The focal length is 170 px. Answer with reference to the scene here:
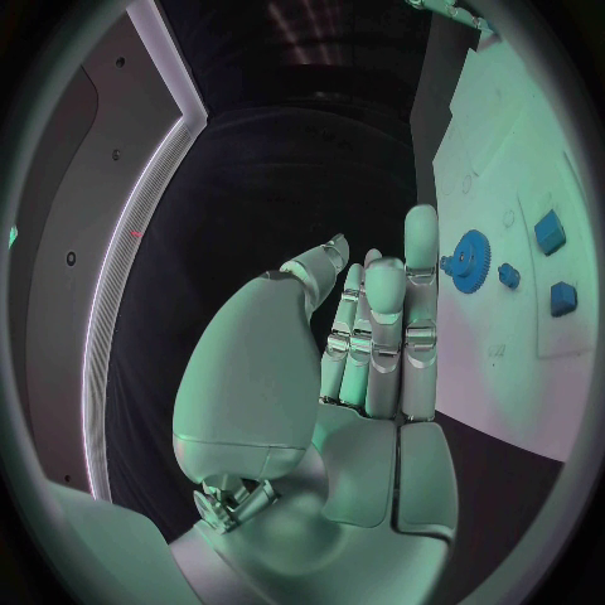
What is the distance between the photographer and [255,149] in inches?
32.62

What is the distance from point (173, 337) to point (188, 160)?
3.478ft

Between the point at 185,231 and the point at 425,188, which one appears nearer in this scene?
the point at 425,188

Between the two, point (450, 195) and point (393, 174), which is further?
point (393, 174)

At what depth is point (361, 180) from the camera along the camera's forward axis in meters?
0.68

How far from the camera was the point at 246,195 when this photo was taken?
0.76 metres

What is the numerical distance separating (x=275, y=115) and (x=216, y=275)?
923mm

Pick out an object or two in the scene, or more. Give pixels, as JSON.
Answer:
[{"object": "gear", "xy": [473, 277]}]

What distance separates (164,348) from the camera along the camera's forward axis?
2.233 ft

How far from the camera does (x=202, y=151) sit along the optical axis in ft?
3.09

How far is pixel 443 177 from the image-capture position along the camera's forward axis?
225mm

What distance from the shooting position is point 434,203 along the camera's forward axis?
260 mm

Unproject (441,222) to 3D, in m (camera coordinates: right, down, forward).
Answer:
(0.236, -0.112, 0.230)

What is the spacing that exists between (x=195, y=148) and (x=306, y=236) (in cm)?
118.3

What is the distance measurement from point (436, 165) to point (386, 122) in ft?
2.45

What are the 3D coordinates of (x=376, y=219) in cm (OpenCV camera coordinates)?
(28.9, -27.2, 63.7)

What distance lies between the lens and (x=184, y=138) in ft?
3.08

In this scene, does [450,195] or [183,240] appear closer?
[450,195]
